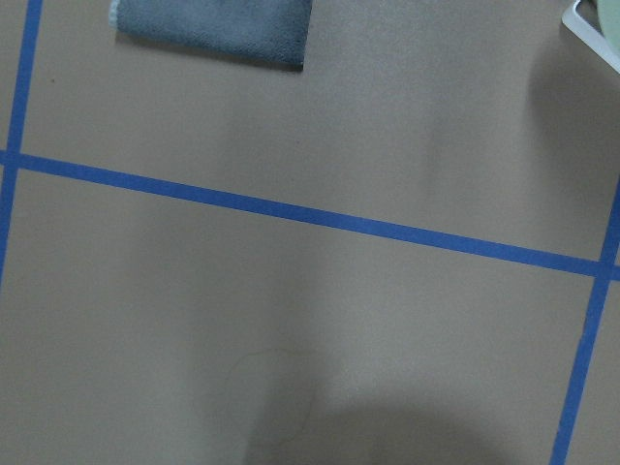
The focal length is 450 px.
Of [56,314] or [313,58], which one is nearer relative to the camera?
[313,58]

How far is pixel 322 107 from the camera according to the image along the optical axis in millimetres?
289

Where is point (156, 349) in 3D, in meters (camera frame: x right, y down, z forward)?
(-0.106, 0.081, 0.308)

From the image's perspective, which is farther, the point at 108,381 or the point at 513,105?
the point at 108,381

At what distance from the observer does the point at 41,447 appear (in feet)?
1.044

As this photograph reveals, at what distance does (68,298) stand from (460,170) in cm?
27.7

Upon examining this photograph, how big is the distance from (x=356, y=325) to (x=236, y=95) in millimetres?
171

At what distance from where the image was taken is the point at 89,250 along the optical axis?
30.5 cm

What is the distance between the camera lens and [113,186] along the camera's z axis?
0.301 m

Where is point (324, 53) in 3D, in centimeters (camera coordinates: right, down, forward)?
(0.8, -11.3, 28.6)

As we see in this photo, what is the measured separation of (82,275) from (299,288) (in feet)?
0.490

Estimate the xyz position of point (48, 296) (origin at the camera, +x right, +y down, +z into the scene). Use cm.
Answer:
(-18.1, 4.6, 30.9)

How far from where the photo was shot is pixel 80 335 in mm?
310

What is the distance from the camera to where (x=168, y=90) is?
294 millimetres

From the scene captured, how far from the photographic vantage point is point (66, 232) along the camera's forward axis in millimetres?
305

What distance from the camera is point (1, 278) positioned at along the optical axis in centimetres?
31.1

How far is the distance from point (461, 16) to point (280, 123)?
13.1 centimetres

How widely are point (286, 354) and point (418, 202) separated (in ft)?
0.439

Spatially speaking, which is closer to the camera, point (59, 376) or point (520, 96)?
point (520, 96)

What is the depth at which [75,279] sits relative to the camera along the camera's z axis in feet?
1.009

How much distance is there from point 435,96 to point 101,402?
30.7cm
